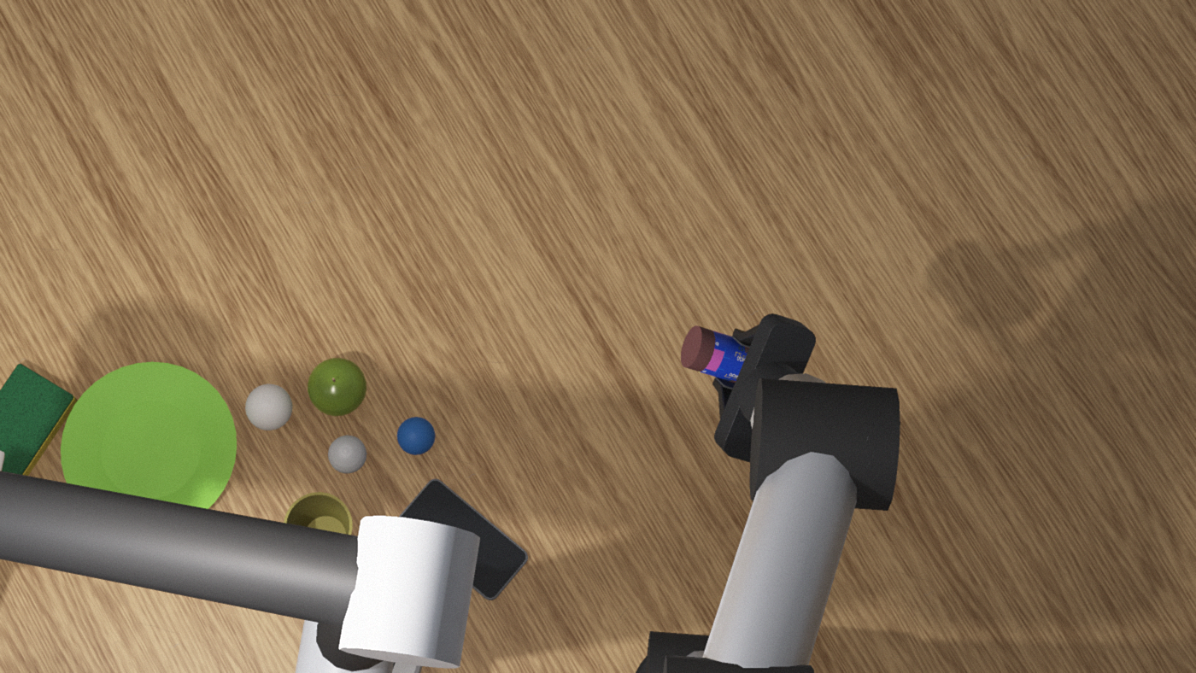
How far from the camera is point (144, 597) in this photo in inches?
93.11

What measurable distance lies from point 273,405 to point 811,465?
77.4cm

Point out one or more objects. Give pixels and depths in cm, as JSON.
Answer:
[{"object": "plate", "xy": [151, 435], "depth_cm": 240.5}, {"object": "sponge", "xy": [30, 418], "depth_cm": 238.4}]

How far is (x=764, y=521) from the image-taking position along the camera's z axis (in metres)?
1.795

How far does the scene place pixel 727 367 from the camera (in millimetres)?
2068

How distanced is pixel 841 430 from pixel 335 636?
509mm

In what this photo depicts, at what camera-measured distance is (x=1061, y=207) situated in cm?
249.1

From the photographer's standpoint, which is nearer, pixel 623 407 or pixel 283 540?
pixel 283 540

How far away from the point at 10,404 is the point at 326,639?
57.4 centimetres

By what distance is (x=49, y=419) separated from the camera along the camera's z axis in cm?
238.4

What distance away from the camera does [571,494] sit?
7.875ft

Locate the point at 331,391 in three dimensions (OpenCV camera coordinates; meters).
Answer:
(-0.295, 0.061, 2.364)

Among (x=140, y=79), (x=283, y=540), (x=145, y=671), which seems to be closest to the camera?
(x=283, y=540)

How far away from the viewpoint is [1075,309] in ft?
8.076

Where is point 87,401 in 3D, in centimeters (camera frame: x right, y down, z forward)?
(-57.4, 7.3, 240.1)

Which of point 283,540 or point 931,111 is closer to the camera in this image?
point 283,540

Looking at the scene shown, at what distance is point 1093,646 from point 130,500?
112.7cm

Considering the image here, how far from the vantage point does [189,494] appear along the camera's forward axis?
7.822 ft
